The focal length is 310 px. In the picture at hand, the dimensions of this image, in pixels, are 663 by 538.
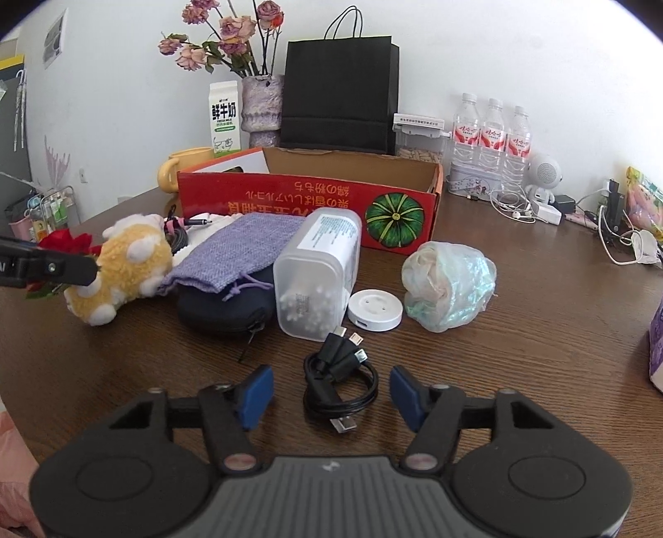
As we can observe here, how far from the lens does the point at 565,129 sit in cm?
48.0

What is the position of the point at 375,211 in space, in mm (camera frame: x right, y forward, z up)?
(42, 294, 87)

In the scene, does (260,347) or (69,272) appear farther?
(260,347)

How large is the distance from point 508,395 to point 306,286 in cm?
12.5

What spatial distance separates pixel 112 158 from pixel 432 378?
1.518m

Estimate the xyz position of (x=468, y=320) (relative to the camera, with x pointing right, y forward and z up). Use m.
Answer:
(0.097, 0.204, -0.016)

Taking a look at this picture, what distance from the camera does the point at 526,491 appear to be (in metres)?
0.041

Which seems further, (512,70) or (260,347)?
(512,70)

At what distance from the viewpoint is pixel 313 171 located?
1.694ft

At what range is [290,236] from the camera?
0.800ft

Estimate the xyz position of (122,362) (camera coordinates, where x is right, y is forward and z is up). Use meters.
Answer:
(-0.145, 0.174, -0.044)

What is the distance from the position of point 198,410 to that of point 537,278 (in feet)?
1.139

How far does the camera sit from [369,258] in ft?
0.993

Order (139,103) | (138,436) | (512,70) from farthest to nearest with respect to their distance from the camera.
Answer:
(139,103)
(512,70)
(138,436)

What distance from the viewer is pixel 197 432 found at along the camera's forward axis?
13.7 centimetres

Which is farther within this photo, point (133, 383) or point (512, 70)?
point (512, 70)

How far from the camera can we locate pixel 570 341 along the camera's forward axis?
0.673ft

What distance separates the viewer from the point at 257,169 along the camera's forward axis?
20.14 inches

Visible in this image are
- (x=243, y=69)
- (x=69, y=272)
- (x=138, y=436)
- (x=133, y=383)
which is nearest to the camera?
(x=138, y=436)

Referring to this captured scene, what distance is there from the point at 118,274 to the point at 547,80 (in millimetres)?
850

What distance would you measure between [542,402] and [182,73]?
1.175 m

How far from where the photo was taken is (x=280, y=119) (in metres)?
0.637

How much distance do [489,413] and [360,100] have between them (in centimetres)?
64.4
